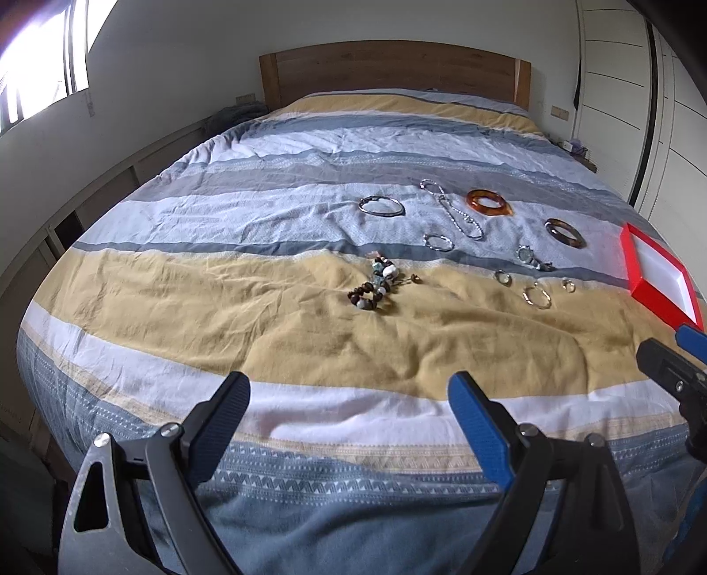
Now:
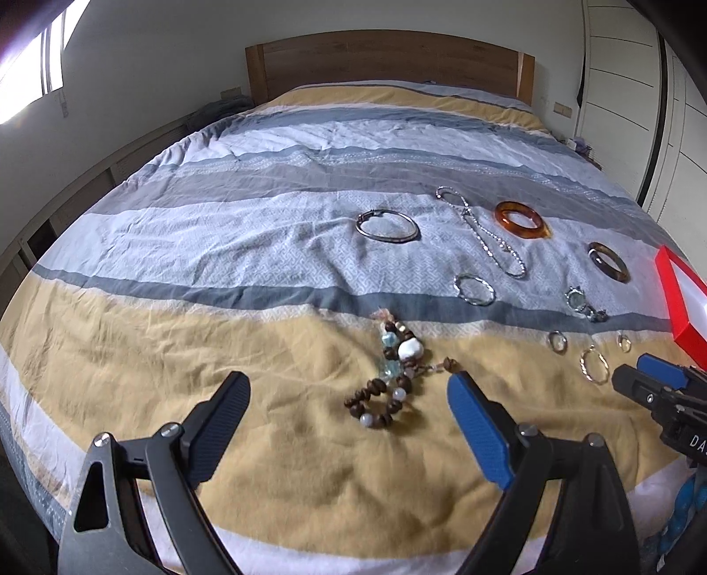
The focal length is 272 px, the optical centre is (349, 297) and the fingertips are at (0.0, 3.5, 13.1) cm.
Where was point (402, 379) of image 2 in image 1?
[383, 283]
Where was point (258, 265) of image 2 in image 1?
[290, 229]
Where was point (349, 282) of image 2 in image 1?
[352, 238]
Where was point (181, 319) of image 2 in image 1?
[234, 262]
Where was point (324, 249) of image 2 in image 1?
[335, 219]
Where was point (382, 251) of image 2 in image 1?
[376, 221]
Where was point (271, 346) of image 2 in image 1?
[301, 273]
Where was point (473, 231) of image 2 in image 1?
[445, 209]
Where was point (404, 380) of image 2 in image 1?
[385, 284]
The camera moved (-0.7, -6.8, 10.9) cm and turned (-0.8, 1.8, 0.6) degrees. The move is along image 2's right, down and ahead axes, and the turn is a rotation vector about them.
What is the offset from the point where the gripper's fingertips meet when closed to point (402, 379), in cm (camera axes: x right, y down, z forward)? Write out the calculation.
Same point in image 1: (383, 283)
Lens distortion: small
Corrected for the turn = (383, 283) rotated by (0.8, -1.8, -0.6) degrees = (374, 279)
Parallax in y = 279 - 379 = -100 px
Pixels from centre = 279 - 297 = -18 px
Depth = (focal length * move down - pixels from centre * move ahead) / parallax = (272 * (-6.8) - (-18) * 10.9) / (-100) = (-1849.6 - (-196.2)) / (-100) = -1653.4 / (-100) = 16.5 cm
Right of the camera ≈ 3.3 cm
Down from the camera ≈ 5.2 cm
From the fingertips = (right, down, depth) - fingertips = (3.3, 5.2, 16.5) - (0.0, 3.5, 13.1) = (3.3, 1.7, 3.4) cm
Between the fingers? no
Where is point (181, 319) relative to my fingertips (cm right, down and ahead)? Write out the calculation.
Same point in image 1: (234, 262)
Lens distortion: too large to triangulate
Depth ≈ 20.8 cm
Right of the camera ≈ -15.0 cm
Down from the camera ≈ 1.9 cm
From the fingertips = (right, down, depth) - fingertips = (-15.0, 1.9, 20.8) - (0.0, 3.5, 13.1) = (-15.0, -1.6, 7.7) cm
Between the fingers? no
